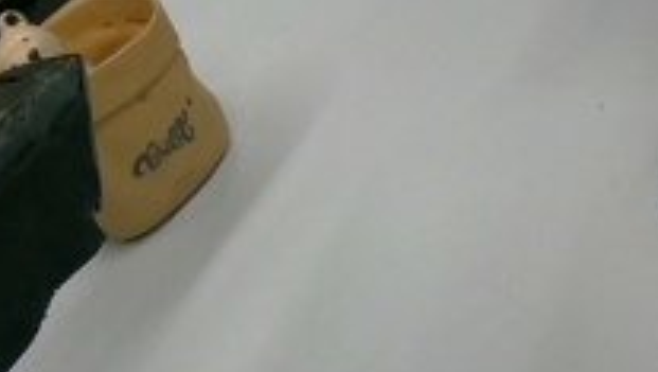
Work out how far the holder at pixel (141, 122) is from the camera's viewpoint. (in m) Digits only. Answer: 0.273
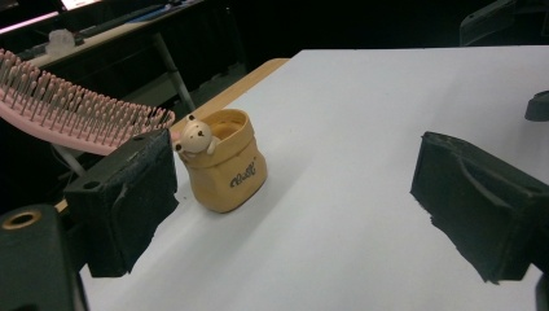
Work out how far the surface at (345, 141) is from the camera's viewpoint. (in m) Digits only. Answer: 0.337
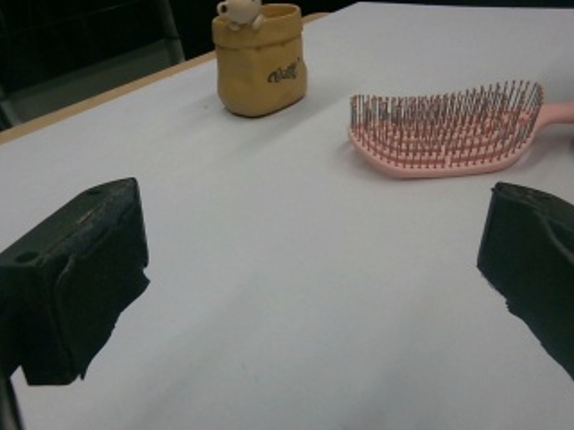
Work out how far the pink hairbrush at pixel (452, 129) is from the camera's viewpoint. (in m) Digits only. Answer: 0.254
